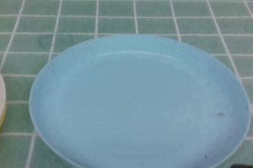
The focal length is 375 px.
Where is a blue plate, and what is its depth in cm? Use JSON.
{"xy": [139, 106], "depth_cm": 34.3}
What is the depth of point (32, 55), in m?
0.399
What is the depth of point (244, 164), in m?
0.300
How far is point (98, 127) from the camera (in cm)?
32.4
